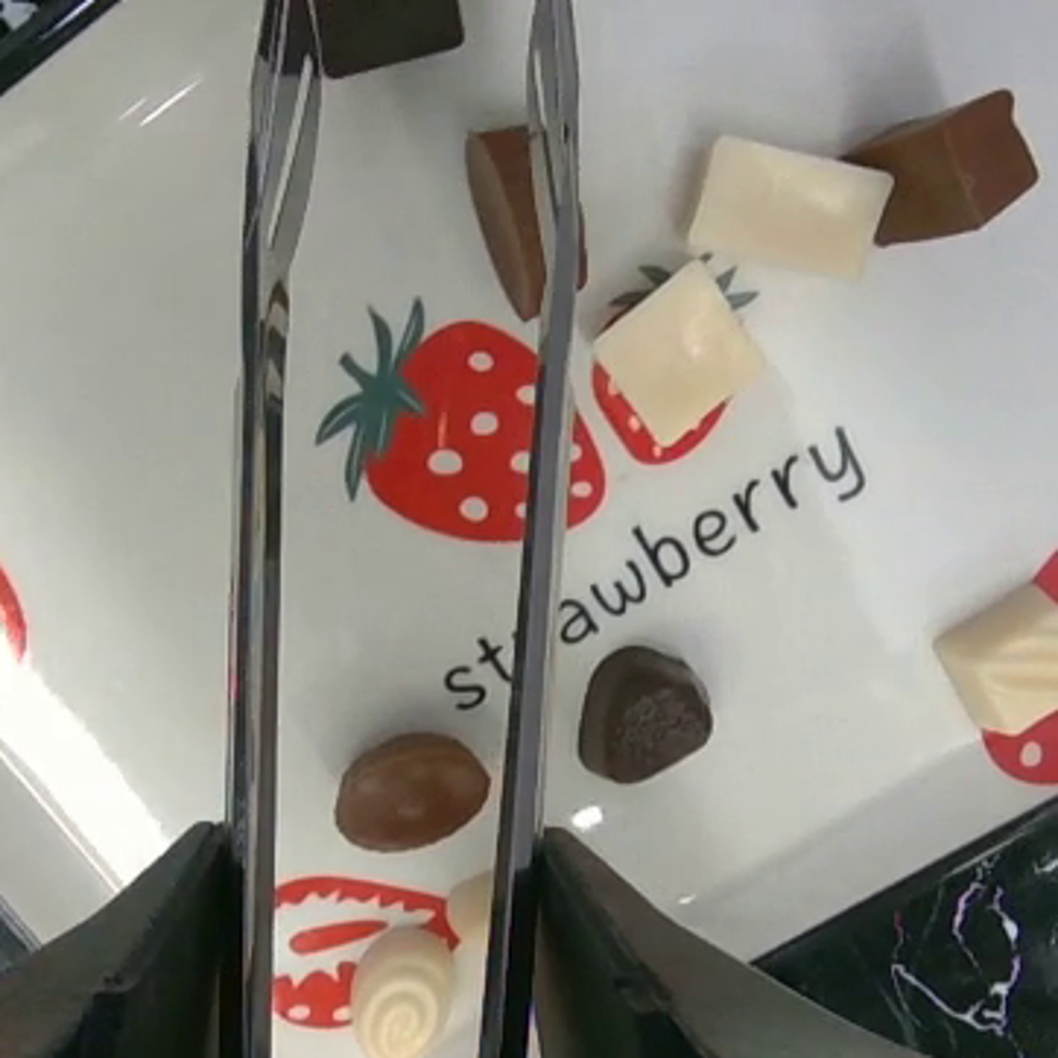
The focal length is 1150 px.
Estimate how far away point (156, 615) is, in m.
0.27
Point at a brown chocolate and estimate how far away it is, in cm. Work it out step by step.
Location: (960, 165)
Edge pixels: (926, 118), (965, 232)
Apparent size = sqrt((965 - 926)^2 + (232 - 118)^2) = 120 px
Physical size: about 2.1 cm
Distance from the camera = focal length * physical size / apparent size = 1150 * 2.1 / 120 = 20.1 cm
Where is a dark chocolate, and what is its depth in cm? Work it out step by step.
Location: (650, 708)
Edge pixels: (645, 647), (645, 778)
Apparent size = 778 - 647 = 131 px
Physical size: about 3.1 cm
Distance from the camera = focal length * physical size / apparent size = 1150 * 3.1 / 131 = 27.2 cm
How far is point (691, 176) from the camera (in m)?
0.23
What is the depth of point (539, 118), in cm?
22.8
